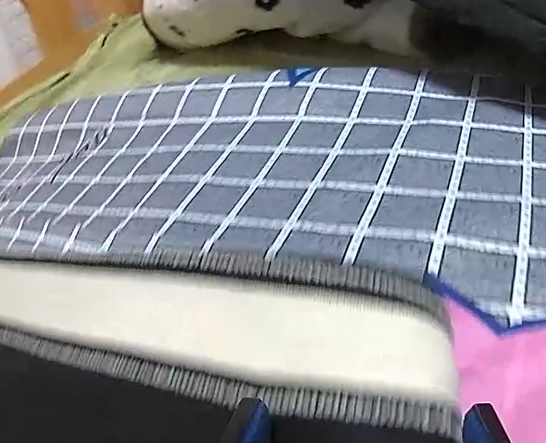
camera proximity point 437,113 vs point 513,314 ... point 513,314
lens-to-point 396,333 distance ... 11.8 cm
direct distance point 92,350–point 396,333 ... 10.5 cm
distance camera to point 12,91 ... 74.7 cm
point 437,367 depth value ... 11.2 cm
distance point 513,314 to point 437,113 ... 18.2 cm
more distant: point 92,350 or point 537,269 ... point 537,269
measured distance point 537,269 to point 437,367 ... 11.1 cm
